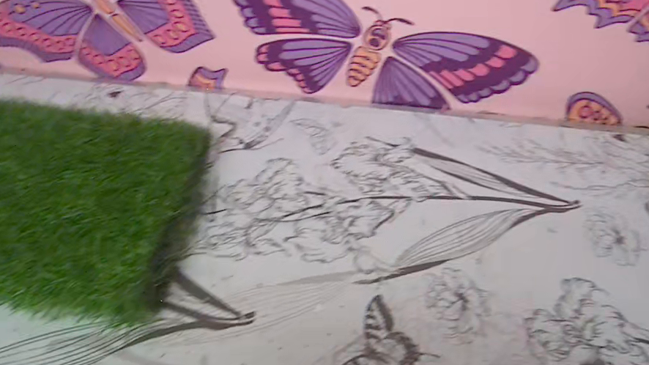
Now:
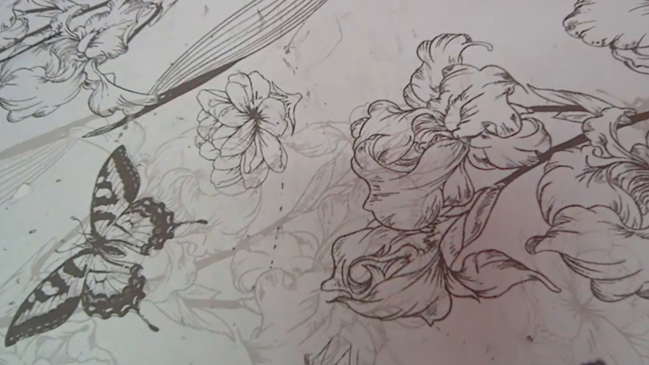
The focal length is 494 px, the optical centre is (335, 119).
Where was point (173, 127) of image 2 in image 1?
[410, 291]
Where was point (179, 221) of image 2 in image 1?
[421, 352]
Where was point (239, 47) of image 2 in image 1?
[447, 251]
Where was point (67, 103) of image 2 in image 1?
[340, 258]
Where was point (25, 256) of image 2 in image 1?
[326, 348]
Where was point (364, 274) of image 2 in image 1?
out of view
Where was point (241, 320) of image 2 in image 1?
out of view
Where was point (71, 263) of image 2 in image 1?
[356, 360]
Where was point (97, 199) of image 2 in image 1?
[368, 325]
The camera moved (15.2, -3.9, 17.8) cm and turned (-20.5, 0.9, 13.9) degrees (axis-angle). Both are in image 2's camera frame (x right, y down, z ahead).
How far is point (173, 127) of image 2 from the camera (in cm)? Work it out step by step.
Match in image 1: (410, 291)
Lens distortion: small, but non-square pixels can throw off triangulation
Depth by eye ≈ 25.4 cm
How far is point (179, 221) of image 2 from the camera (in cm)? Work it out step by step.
Match in image 1: (421, 352)
Lens distortion: small, but non-square pixels can throw off triangulation
Depth by eye ≈ 22.7 cm
